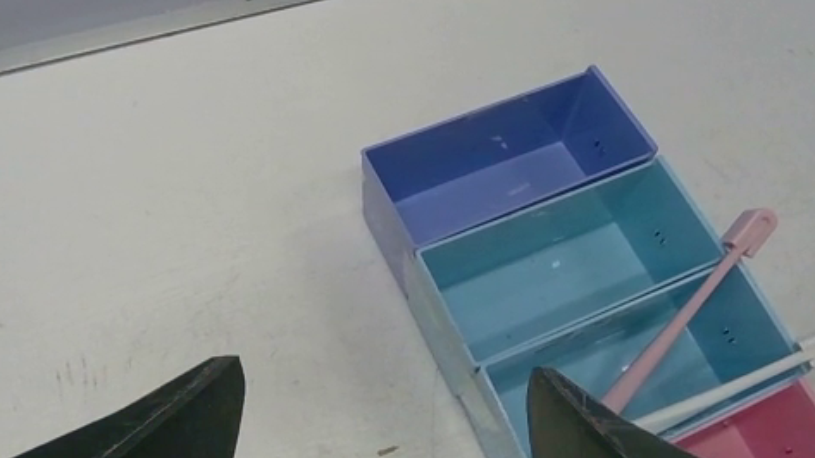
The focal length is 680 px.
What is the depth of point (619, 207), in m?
0.46
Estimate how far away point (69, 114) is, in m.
0.48
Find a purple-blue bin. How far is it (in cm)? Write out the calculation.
Location: (445, 179)
Edges: (369, 227), (617, 96)
Apparent span = √((617 - 369)² + (227 - 96)²) = 280 px
Actual span ≈ 17.9 cm
Depth = focal length × actual span / apparent span = 680 × 17.9 / 280 = 43.5 cm
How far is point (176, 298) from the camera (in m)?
0.43
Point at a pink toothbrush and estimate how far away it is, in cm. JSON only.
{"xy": [755, 224], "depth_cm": 37.4}
